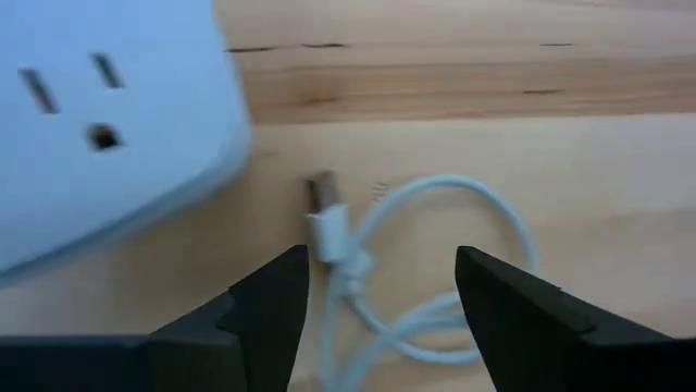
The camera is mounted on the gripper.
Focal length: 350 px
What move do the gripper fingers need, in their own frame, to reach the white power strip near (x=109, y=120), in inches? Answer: It needs 2.3 inches left, 1.8 inches up and 1.0 inches back.
